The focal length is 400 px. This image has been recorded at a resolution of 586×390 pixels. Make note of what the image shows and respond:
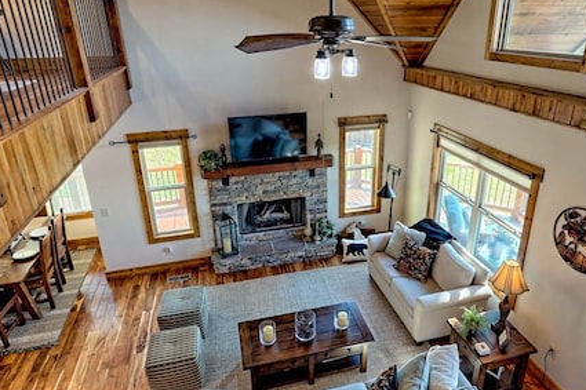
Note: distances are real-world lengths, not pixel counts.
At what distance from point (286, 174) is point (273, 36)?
3.85m

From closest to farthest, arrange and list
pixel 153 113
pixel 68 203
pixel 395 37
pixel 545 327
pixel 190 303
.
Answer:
pixel 395 37 < pixel 545 327 < pixel 190 303 < pixel 153 113 < pixel 68 203

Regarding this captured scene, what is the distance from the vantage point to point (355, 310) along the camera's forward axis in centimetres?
449

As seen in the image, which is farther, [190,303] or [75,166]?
[190,303]

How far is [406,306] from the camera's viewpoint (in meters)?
4.77

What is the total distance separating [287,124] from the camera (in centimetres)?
592

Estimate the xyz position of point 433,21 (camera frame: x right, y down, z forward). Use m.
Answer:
(1.86, -2.30, 5.10)

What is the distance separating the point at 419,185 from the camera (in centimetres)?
637

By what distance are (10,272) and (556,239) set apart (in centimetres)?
623

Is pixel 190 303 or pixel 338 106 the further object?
pixel 338 106

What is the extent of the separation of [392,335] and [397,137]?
10.5ft

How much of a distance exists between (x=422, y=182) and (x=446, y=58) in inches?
76.4

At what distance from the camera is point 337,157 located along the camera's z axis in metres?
6.43

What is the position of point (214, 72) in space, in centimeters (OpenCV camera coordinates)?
(-109, -173, 566)

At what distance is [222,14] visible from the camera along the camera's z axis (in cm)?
536

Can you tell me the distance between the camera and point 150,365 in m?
4.08

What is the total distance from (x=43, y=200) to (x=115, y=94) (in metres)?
2.52

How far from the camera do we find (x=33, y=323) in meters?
5.49

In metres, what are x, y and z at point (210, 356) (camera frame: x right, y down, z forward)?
(-0.93, 1.84, 4.76)

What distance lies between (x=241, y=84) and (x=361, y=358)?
393 cm

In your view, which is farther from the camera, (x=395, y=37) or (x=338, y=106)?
(x=338, y=106)

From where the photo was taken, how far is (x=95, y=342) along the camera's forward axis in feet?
16.9

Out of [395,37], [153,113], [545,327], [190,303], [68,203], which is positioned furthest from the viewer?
[68,203]
